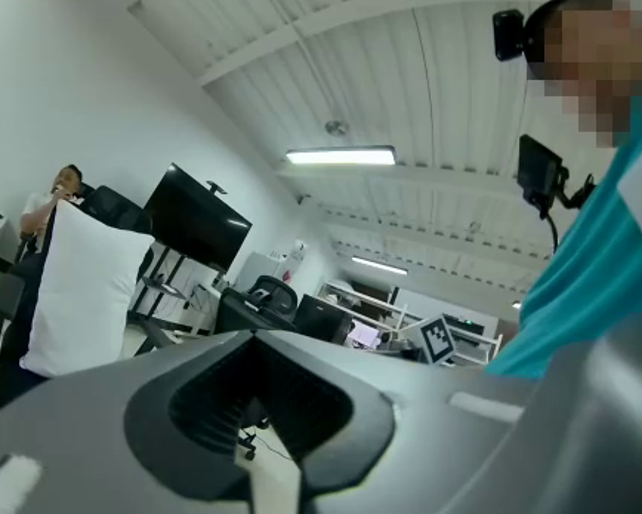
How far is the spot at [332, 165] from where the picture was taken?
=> The range from the camera to the spot at [332, 165] is 280.7 cm.
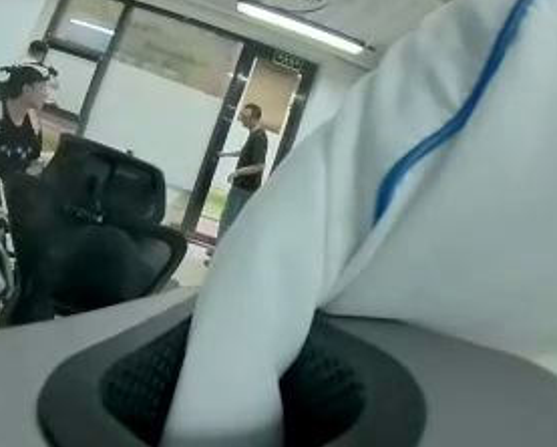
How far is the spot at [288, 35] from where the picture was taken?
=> The range from the camera to the spot at [288, 35] is 319.8 cm.
